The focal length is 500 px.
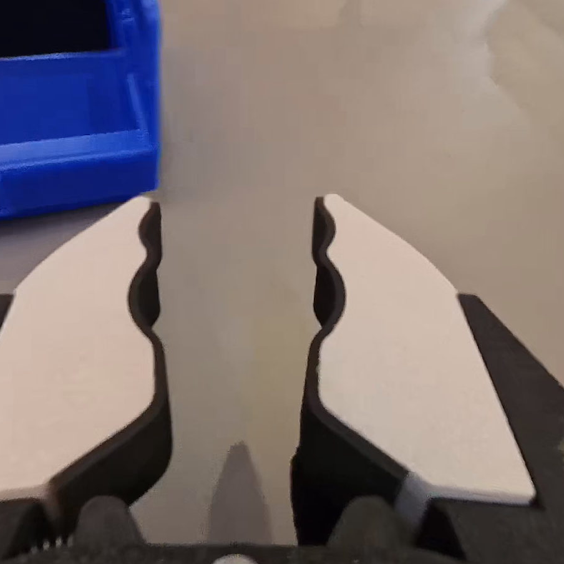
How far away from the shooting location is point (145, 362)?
0.257 feet

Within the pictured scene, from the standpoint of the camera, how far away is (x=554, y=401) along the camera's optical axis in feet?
0.255

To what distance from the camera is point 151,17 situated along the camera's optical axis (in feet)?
0.544

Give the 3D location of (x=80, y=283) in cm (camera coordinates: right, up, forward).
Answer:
(-3.9, 0.0, 9.2)

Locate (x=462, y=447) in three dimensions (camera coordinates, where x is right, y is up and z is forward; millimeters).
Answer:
(23, -21, 70)

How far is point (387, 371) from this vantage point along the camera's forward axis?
8.0 cm

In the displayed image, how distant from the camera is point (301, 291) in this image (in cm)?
23.4

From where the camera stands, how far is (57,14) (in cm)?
27.6

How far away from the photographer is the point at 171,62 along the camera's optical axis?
31.3 centimetres

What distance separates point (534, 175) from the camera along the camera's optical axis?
300 millimetres

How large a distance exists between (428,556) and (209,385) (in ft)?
0.511

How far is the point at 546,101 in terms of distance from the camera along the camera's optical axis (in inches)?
13.51

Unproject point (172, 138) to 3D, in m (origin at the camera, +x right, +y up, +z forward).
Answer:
(-0.064, 0.083, 0.275)
